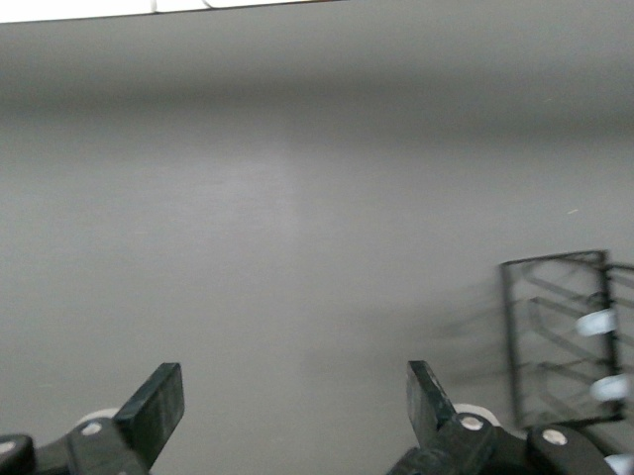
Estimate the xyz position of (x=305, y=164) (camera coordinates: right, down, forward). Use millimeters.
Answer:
(-19, -103, 515)

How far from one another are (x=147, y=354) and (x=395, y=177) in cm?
41.6

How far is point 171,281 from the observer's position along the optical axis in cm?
52.1

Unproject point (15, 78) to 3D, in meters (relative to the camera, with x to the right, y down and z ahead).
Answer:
(-0.417, -0.224, 0.523)

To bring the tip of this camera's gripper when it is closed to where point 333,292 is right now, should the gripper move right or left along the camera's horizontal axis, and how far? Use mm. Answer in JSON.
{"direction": "right", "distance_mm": 28}

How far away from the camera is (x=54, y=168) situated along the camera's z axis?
52.3 centimetres

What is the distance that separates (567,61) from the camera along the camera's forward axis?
0.505 m

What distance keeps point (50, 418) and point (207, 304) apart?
0.900 ft

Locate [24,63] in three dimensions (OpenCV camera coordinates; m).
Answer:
(-0.405, -0.244, 0.522)

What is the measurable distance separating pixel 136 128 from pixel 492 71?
0.486m

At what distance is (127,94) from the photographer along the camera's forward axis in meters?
0.519

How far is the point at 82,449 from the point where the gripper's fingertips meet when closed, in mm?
84

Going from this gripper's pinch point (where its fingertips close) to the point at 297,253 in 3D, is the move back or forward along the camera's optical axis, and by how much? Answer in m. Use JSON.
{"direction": "forward", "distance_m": 0.353}

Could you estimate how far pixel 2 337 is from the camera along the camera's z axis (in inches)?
20.82

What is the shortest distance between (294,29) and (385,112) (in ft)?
0.546

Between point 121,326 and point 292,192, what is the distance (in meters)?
0.299

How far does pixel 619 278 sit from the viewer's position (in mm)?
505

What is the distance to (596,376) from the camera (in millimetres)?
507

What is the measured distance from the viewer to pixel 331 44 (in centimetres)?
51.2

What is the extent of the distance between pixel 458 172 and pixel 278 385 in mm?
374

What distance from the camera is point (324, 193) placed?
51.5 cm

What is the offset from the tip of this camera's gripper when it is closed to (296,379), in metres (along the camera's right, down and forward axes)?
(-0.021, 0.125, 0.355)
